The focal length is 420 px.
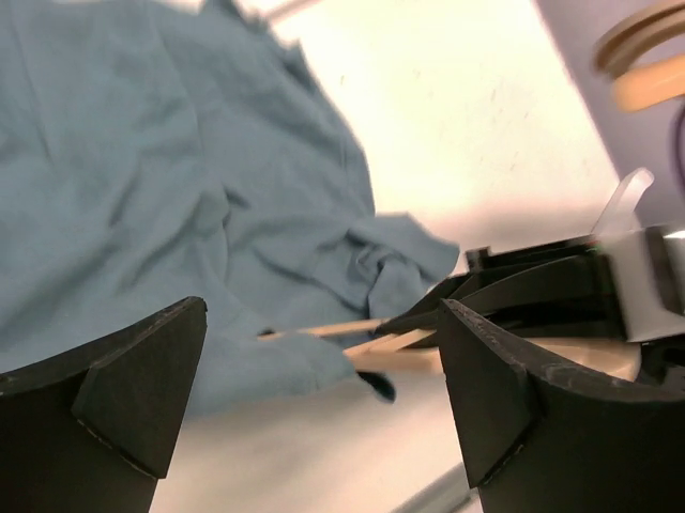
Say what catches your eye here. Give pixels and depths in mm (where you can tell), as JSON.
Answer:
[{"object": "hanger", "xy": [353, 327]}, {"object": "t-shirt", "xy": [161, 160], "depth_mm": 420}]

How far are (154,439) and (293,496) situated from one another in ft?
1.201

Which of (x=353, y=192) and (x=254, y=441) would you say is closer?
(x=254, y=441)

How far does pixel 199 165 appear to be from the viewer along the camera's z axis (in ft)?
1.441

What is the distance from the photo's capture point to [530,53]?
64.3 cm

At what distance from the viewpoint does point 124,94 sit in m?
0.413

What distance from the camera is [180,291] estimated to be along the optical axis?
16.28 inches

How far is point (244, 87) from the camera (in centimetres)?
45.3

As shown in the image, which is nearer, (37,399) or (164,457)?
(37,399)

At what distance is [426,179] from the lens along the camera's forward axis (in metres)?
0.539

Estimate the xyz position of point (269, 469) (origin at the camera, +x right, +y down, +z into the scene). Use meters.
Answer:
(-0.065, 0.210, 0.418)

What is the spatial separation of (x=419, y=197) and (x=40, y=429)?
0.500 m

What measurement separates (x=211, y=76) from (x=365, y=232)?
0.233 meters

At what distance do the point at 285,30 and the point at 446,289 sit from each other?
0.395m

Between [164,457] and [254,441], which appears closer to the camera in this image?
[164,457]

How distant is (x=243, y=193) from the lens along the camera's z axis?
0.447 meters

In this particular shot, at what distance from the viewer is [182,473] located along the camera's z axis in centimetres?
39.2

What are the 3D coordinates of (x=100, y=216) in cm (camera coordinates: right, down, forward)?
(-22.2, -4.2, 39.5)
